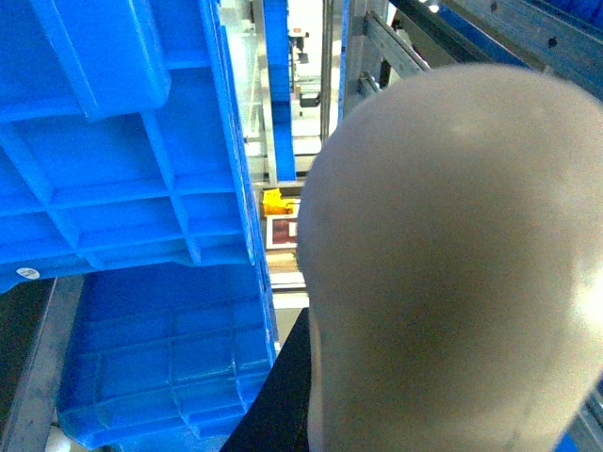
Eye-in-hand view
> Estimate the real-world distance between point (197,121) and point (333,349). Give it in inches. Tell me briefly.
Straight line: 4.1 inches.
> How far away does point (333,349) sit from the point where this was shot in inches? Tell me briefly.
Roughly 2.7 inches from the viewpoint.
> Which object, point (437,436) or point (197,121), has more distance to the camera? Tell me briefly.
The farther one is point (197,121).
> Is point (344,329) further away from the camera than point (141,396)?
No
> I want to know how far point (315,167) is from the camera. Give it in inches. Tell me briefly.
Estimated at 2.8 inches.
